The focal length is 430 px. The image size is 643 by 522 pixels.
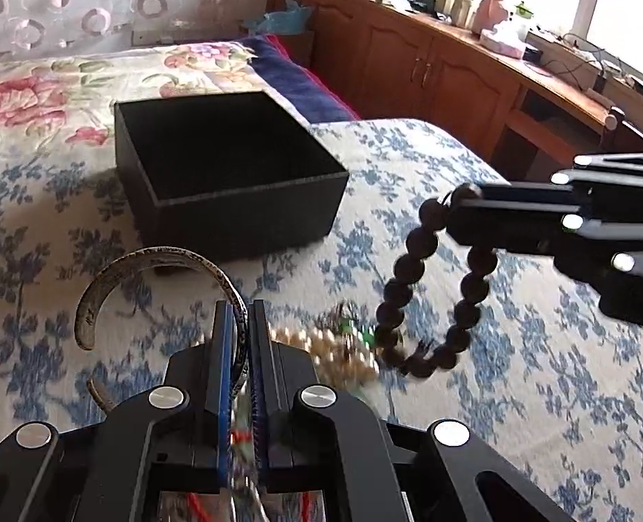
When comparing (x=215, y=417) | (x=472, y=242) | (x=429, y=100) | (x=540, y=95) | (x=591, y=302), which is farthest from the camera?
(x=429, y=100)

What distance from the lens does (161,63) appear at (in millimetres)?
1137

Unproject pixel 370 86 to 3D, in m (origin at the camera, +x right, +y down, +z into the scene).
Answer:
(0.224, -0.719, 1.675)

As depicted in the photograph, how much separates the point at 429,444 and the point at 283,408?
0.098 ft

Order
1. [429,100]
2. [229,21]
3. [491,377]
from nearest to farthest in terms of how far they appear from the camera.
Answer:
[491,377], [429,100], [229,21]

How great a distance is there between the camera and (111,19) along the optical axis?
5.253 ft

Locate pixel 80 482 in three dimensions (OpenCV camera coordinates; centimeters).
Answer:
(-4.1, 4.3, 6.1)

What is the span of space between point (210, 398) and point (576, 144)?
1367mm

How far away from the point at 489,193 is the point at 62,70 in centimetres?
125.9

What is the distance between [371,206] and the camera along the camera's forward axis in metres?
0.350

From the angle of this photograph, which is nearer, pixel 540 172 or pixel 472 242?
pixel 472 242

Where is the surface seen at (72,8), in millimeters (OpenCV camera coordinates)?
(-1103, -1147, 1445)

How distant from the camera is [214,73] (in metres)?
1.169

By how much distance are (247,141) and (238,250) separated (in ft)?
0.392

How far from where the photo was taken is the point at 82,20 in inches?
59.67

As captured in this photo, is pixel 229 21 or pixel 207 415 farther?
pixel 229 21

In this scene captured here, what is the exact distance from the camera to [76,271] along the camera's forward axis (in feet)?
0.742

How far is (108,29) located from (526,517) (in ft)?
7.206

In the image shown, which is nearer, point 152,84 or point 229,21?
point 152,84

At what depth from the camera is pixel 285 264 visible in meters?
0.279

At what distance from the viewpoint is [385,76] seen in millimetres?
1600

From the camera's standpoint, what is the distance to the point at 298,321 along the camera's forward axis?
25.0cm

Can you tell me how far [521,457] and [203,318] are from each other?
0.680 feet
